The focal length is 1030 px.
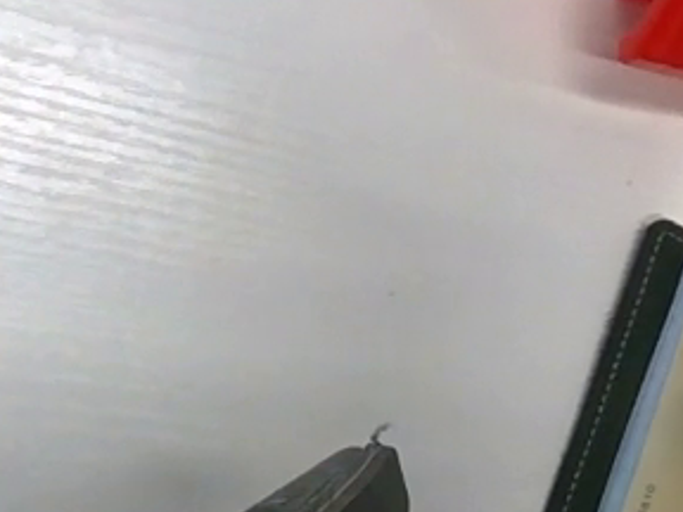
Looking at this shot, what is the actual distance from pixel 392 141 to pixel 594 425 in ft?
0.281

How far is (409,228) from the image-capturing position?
24.3cm

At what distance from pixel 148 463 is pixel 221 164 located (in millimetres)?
64

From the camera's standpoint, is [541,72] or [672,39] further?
[541,72]

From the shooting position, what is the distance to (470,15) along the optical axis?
249 mm

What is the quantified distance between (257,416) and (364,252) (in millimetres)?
43

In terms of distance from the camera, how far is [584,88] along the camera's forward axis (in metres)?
0.258

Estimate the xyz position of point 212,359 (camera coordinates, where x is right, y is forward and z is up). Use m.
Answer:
(-0.026, 0.229, -0.022)

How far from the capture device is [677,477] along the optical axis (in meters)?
0.257

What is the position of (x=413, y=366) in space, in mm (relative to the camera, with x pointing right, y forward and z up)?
(17, 243, -26)

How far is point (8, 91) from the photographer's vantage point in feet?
0.715

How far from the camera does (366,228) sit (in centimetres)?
24.0

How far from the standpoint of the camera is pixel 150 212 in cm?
22.5

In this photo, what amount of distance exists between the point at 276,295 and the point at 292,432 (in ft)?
0.100

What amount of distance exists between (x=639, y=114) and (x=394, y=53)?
68mm

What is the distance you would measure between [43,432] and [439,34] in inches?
4.74

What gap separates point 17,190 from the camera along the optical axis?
218 mm

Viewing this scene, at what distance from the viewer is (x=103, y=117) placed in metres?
0.223

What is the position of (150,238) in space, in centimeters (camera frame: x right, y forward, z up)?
(-3.7, 22.5, 0.3)
